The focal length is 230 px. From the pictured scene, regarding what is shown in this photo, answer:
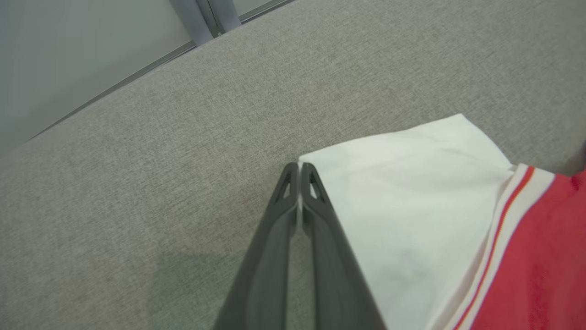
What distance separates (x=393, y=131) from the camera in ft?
0.469

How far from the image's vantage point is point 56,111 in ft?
1.340

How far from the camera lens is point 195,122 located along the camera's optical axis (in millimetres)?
146

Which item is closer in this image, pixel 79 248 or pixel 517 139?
pixel 79 248

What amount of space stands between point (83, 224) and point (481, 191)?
0.778 feet

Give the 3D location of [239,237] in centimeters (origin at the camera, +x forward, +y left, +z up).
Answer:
(12.6, 3.0, -4.5)

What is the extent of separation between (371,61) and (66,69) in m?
0.492

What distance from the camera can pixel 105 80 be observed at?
423 mm

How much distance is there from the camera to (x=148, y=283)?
12.0 centimetres

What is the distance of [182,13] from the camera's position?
390mm

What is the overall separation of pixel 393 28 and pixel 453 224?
14.4 cm

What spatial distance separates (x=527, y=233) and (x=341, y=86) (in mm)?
140

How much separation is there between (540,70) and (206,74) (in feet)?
0.822

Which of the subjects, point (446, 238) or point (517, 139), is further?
point (517, 139)

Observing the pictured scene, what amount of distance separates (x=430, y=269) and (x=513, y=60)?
0.168 m

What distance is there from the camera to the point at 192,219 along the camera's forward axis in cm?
12.8

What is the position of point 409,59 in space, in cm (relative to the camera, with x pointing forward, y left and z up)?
(15.8, -8.4, 7.0)

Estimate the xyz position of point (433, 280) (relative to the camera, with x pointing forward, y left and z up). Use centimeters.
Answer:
(11.6, -7.5, -6.5)

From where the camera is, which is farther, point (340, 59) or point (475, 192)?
point (340, 59)

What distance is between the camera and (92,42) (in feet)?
1.156

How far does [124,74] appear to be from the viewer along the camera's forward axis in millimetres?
436
